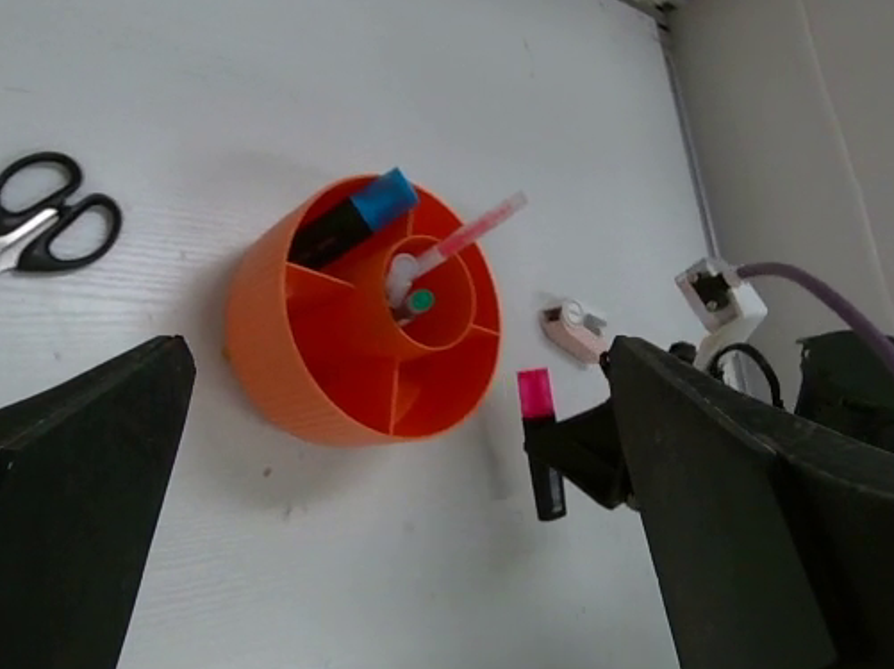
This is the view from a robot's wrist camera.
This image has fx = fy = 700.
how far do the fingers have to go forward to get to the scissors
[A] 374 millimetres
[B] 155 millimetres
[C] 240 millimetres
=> B
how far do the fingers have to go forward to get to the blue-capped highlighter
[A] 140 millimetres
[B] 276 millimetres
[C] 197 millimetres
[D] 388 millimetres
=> C
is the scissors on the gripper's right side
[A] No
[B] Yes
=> A
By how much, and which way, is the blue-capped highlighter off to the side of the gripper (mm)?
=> 15 millimetres to the left.
